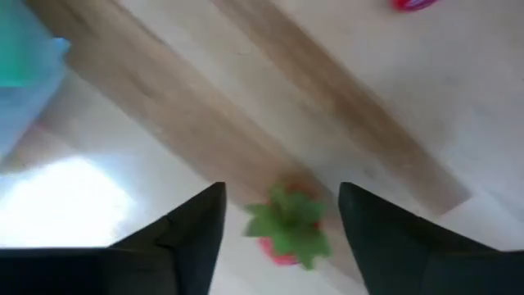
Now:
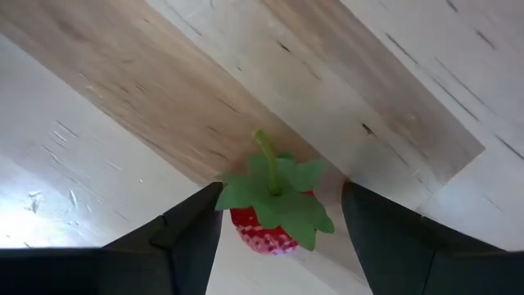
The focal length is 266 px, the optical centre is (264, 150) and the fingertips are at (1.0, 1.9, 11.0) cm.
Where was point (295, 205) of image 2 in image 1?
[303, 234]
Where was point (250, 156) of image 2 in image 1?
[273, 189]
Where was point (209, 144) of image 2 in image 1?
[244, 177]
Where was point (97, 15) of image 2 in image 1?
[162, 79]
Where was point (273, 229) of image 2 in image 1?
[285, 254]
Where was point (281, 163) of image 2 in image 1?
[296, 198]
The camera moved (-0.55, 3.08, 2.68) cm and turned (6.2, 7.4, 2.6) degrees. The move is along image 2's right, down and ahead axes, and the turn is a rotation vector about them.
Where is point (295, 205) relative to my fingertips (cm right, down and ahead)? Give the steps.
Same point in image 1: (303, 234)
Lens distortion: small
Without the rotation = (303, 234) rotated by (-6.2, -7.4, -2.6) degrees = (274, 265)
Disparity in y = 265 - 205 = 60 px
Pixels from centre = 265 - 150 = 115 px
Depth = (focal length * move down - pixels from centre * move ahead) / disparity = (266 * 3.08 - 115 * 2.68) / 60 = (819.28 - 308.2) / 60 = 511.08 / 60 = 8.5 cm
Right of the camera = (x - centre x) * depth / focal length = (295 - 264) * 8.5 / 266 = 1.0 cm
Down from the camera = (y - centre y) * depth / focal length = (205 - 150) * 8.5 / 266 = 1.8 cm
From the fingertips = (right, down, depth) - fingertips = (1.0, 1.8, 8.5) - (1.0, 1.9, 11.0) = (0.0, -0.1, -2.5) cm
If I closed now, would that point be between the fingertips? yes
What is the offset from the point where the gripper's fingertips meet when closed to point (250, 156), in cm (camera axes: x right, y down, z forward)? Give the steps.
Same point in image 1: (273, 189)
Lens distortion: small
Without the rotation = (273, 189) rotated by (-6.2, -7.4, -2.6) degrees = (241, 220)
Disparity in y = 220 - 156 = 64 px
Pixels from centre = 220 - 150 = 70 px
Depth = (focal length * move down - pixels from centre * move ahead) / disparity = (266 * 3.08 - 70 * 2.68) / 64 = (819.28 - 187.6) / 64 = 631.68 / 64 = 9.9 cm
Right of the camera = (x - centre x) * depth / focal length = (250 - 264) * 9.9 / 266 = -0.5 cm
Down from the camera = (y - centre y) * depth / focal length = (156 - 150) * 9.9 / 266 = 0.2 cm
From the fingertips = (right, down, depth) - fingertips = (-0.5, 0.2, 9.9) - (1.0, 1.9, 11.0) = (-1.5, -1.7, -1.1) cm
If I closed now, would that point be between the fingertips? no
